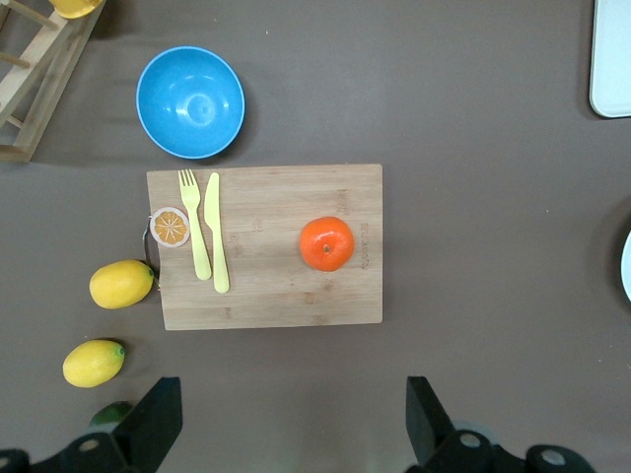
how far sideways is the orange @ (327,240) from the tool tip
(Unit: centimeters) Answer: Looks like 2.2 cm right.
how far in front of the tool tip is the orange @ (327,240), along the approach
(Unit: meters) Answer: That'd be 0.336 m.
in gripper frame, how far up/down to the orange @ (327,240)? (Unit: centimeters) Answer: Go 3.3 cm up.
